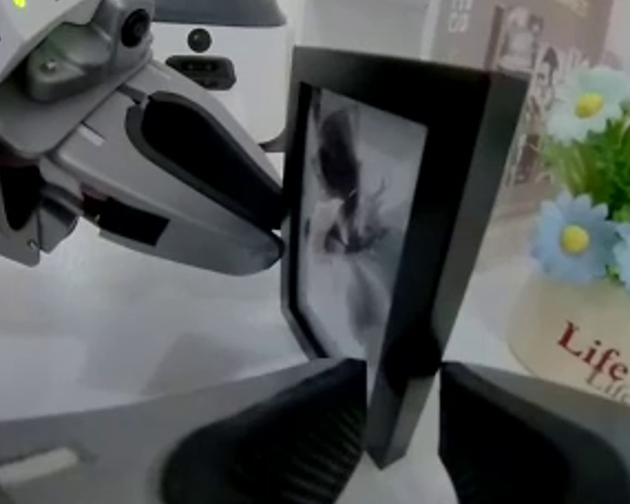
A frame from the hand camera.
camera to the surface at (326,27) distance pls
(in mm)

It's 388 mm away.

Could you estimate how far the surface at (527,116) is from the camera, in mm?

The camera is 194 mm from the surface at (527,116).

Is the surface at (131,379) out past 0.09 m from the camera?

Yes.

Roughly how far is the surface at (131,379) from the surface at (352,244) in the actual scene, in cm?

13.8 cm

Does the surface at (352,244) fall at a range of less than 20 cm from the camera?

Yes.

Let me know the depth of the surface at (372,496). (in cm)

Close to 12.7 cm.

